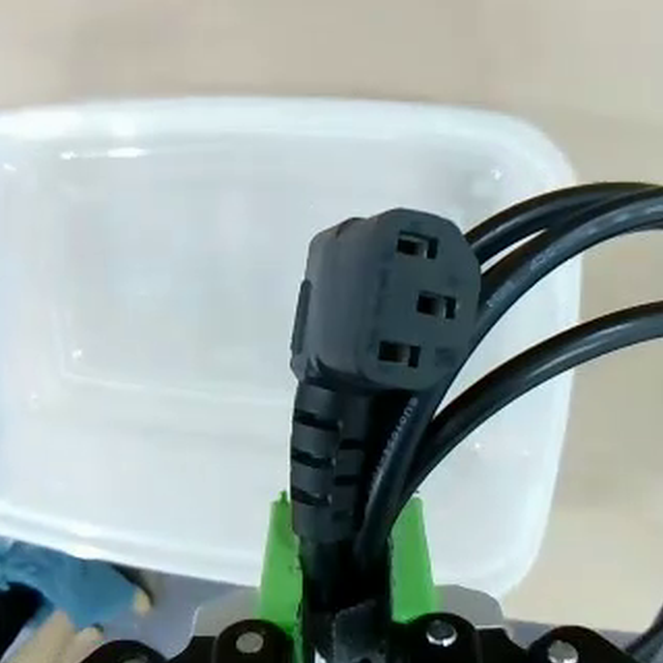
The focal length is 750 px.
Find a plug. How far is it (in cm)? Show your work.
Pixel: (390, 289)
Edge pixels: (375, 391), (400, 211)
Span in pixels = sqrt((400 - 375)^2 + (391 - 211)^2) = 182 px
True span: about 2.7 cm
Depth = focal length * true span / span in pixels = 750 * 2.7 / 182 = 11.1 cm
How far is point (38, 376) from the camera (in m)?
0.439
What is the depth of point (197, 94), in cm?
38.2
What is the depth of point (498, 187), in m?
0.364
